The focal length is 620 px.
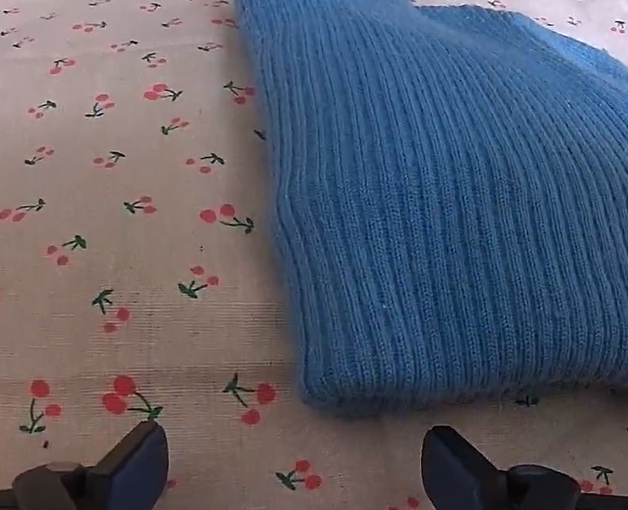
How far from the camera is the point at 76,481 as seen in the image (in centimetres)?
9.8

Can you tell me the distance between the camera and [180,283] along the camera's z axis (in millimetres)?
196

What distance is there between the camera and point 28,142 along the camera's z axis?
0.247 meters

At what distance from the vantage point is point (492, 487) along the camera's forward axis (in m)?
0.099

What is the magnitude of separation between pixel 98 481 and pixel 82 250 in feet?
0.387

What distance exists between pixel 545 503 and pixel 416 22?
9.16 inches

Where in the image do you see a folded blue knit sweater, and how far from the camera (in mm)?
[464, 189], 182 mm

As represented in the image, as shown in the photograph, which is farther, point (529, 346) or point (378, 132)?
point (378, 132)

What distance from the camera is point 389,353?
0.528ft

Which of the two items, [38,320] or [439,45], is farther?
[439,45]

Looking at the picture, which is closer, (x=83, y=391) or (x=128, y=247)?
(x=83, y=391)

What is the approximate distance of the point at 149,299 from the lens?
192mm

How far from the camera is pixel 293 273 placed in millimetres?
180

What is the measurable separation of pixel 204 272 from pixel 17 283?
6.5 cm

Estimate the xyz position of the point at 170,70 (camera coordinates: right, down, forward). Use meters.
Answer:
(-0.068, -0.089, 0.284)

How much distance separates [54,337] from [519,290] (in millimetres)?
140

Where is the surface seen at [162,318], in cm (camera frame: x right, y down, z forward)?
(-4.7, 2.0, 18.9)

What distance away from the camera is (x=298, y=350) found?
0.564 ft
